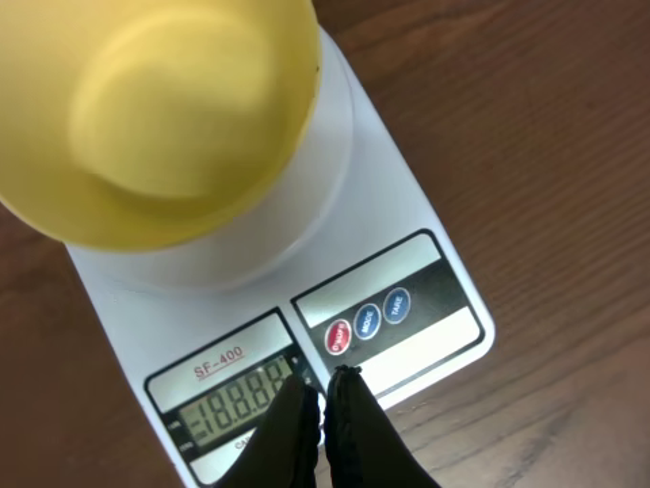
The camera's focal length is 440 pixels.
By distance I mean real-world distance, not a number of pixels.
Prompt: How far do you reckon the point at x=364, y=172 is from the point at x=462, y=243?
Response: ~6.0 cm

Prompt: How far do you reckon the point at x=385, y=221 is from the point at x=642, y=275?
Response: ~12.7 cm

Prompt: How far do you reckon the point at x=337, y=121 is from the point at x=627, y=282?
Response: ~15.6 cm

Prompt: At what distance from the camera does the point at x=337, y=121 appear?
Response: ~18.4 cm

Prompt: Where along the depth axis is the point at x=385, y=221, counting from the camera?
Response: ~19.1 cm

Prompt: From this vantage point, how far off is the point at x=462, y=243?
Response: ~21.1 cm

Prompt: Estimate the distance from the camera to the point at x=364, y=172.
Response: ~19.3 cm

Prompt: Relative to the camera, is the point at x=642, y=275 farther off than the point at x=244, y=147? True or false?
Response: true

